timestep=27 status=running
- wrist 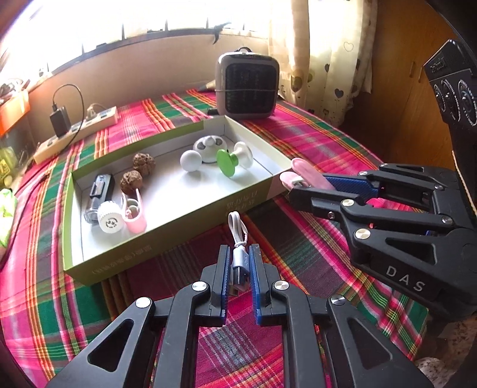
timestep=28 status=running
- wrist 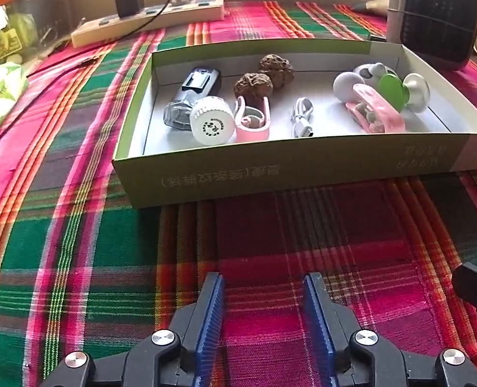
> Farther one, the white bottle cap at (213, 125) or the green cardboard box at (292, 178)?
The white bottle cap.
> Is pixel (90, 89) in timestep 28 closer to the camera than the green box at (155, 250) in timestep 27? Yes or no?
No.
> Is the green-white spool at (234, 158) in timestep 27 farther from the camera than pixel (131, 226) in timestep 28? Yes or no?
Yes.
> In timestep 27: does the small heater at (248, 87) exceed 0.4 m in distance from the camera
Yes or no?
No.
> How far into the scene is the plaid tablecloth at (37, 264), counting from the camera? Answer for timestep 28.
0.139 m.
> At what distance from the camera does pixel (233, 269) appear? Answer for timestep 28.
0.133 m.
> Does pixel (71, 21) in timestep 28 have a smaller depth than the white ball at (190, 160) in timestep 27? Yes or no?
No.
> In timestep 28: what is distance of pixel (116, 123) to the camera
0.218 m.
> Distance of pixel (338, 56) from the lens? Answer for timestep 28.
0.243 m.
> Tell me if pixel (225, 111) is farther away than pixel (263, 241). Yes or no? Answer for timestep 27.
Yes.
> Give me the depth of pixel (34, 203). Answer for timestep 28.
0.169 m.
